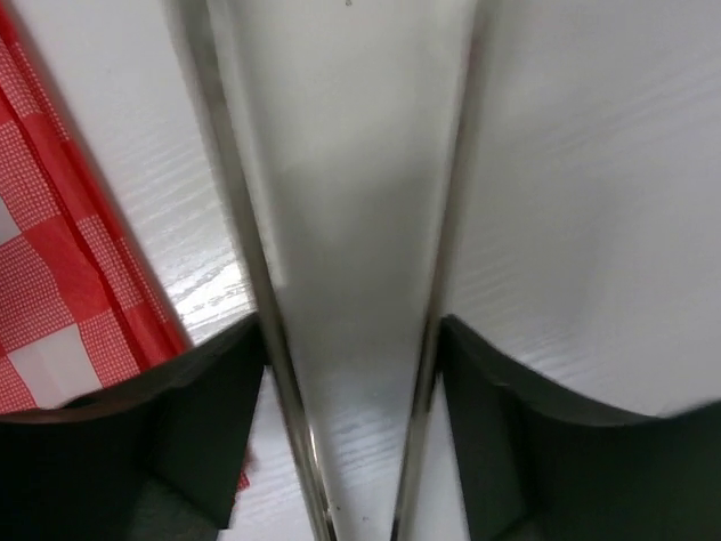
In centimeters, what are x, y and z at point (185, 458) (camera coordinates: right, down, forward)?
(-3.4, 3.6, 8.7)

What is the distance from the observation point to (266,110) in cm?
14.0

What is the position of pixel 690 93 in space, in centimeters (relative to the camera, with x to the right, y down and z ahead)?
(10.2, -5.5, 13.4)

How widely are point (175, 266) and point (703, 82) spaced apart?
177 mm

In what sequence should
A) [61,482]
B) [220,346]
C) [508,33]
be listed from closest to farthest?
[61,482], [220,346], [508,33]

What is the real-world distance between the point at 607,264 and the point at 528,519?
0.10 m

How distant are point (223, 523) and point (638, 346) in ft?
0.45

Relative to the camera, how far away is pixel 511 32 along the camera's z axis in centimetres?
13.3

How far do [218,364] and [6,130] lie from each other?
0.10 metres

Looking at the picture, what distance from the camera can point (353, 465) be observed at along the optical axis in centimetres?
16.1

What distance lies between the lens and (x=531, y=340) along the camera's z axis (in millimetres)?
150

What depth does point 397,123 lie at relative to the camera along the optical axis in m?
0.14

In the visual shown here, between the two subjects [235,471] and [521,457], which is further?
[235,471]

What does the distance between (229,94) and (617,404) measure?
0.17 m

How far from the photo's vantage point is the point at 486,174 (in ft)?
0.46

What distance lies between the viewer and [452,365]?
127mm

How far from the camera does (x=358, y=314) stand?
0.15 m

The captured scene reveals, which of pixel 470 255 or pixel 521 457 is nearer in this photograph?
pixel 521 457

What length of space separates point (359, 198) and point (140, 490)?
9.9 cm

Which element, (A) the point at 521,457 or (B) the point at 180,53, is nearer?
(A) the point at 521,457

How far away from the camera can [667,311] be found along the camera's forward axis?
5.77 inches

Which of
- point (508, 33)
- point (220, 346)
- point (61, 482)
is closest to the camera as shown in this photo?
point (61, 482)

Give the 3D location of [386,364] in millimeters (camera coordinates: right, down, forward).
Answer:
(9, 32, 154)
